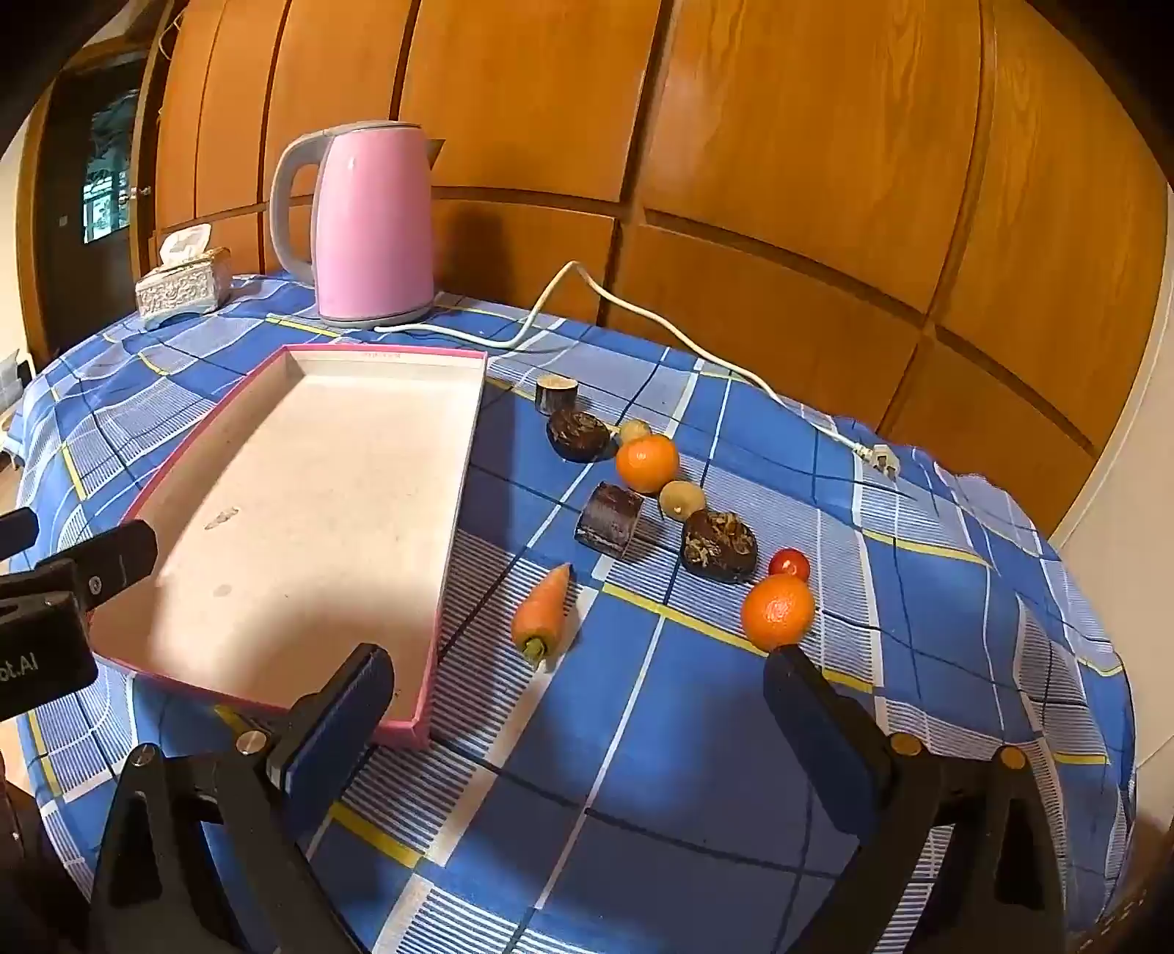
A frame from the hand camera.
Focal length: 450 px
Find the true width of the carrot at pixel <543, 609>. About 2.0 centimeters
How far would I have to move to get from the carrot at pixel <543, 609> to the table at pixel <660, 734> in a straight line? About 7.3 centimeters
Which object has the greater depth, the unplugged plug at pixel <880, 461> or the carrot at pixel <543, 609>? The unplugged plug
